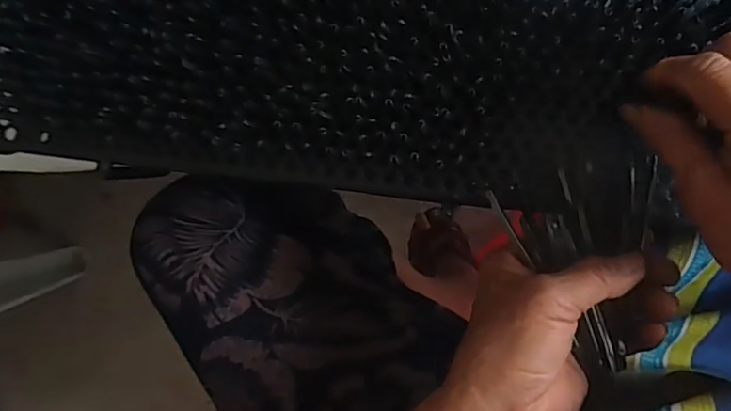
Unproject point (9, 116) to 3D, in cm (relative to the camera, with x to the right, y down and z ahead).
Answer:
(-21.4, -5.8, 38.2)

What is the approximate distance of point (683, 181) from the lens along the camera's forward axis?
0.725 feet

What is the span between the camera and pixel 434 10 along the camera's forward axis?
28.2 centimetres

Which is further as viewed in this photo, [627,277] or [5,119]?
[5,119]

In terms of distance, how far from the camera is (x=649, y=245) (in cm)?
27.0

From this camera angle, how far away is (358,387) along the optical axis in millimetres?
403

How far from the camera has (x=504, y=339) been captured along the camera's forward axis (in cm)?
25.3

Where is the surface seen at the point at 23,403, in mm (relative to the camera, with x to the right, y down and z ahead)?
(-631, 365, 1237)

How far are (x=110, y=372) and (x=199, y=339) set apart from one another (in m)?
0.860

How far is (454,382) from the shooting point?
0.263 meters

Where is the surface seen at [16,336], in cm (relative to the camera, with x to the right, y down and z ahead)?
(-62.8, 23.1, 119.2)

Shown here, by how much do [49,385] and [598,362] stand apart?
1214mm

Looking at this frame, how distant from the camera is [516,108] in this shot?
306 mm

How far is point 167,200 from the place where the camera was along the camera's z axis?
43.9 cm

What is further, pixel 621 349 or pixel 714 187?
pixel 621 349

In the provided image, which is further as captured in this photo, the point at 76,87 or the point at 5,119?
the point at 5,119

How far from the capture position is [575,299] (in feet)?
0.833

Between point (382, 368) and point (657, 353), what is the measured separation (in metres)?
0.187

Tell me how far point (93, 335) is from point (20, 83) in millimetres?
893

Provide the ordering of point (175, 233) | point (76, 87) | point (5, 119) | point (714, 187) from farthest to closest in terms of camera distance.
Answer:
point (175, 233) > point (5, 119) > point (76, 87) > point (714, 187)

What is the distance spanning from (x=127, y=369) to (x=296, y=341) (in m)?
0.846

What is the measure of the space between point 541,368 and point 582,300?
0.119 ft

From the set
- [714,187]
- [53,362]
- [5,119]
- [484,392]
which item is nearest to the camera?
[714,187]
